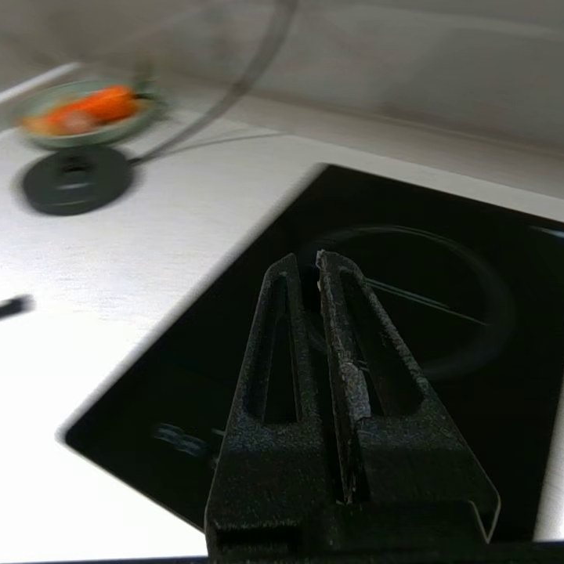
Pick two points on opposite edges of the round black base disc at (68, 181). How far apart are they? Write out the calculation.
Actual span ≈ 12.6 cm
Edge pixels: (23, 191), (132, 169)
Apparent span = √((132 - 23)² + (191 - 169)²) = 111 px
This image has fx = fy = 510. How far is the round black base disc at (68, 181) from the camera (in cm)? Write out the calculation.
Depth = focal length × actual span / apparent span = 510 × 12.6 / 111 = 57.9 cm
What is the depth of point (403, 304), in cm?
43.1
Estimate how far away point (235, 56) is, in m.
0.664
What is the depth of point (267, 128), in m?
0.685
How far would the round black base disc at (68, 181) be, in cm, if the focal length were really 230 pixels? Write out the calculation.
Depth = focal length × actual span / apparent span = 230 × 12.6 / 111 = 26.1 cm
